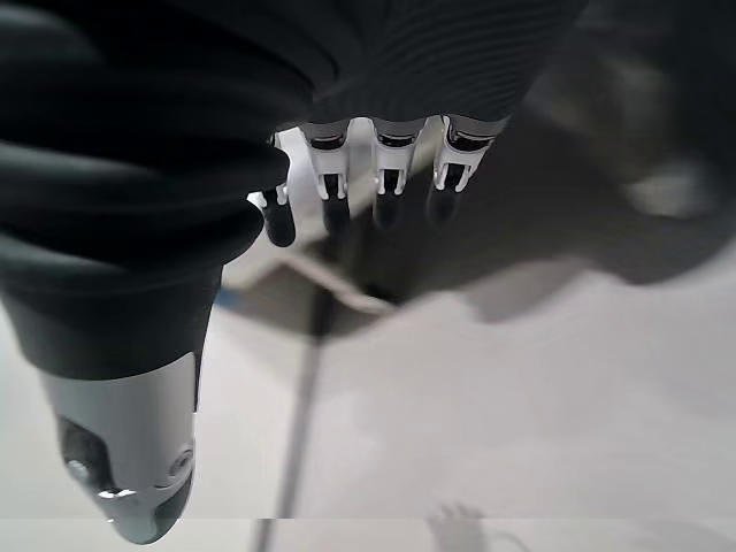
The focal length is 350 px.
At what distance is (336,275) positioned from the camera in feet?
2.818

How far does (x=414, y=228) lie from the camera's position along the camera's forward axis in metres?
0.890

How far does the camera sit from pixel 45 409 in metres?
0.620
